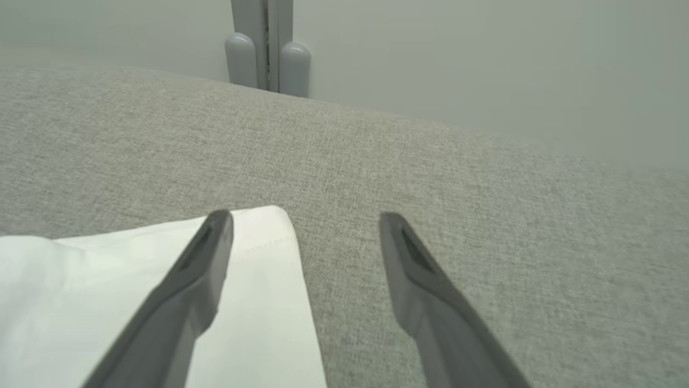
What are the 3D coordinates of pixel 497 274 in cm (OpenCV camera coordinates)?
(5.8, 3.1, 15.3)

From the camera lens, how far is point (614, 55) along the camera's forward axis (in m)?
0.432

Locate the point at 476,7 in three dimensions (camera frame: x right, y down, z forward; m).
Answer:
(0.138, -0.197, 0.412)

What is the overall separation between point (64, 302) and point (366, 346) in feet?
0.330

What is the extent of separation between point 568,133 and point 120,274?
21.15 inches

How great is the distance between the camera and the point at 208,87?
21.8cm

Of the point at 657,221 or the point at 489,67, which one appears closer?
the point at 657,221

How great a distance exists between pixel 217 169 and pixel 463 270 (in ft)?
0.374

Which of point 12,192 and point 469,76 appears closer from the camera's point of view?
point 12,192

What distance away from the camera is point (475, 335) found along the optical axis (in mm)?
74

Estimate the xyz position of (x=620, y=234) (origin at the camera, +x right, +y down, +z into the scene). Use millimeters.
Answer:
(121, 18, 179)

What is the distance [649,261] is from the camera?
0.171 m

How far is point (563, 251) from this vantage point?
16.6 cm

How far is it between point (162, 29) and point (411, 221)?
1.514ft

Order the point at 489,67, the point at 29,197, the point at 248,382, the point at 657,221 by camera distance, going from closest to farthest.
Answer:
the point at 248,382
the point at 29,197
the point at 657,221
the point at 489,67

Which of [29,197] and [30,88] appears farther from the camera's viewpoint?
[30,88]

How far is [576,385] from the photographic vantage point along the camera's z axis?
128 mm

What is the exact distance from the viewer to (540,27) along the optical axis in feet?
1.380

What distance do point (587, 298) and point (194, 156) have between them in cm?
17.4

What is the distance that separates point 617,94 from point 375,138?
1.316 ft

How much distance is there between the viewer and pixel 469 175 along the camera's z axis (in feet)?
0.635

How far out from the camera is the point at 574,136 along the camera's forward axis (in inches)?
20.07

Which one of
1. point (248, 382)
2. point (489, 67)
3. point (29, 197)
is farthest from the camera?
point (489, 67)
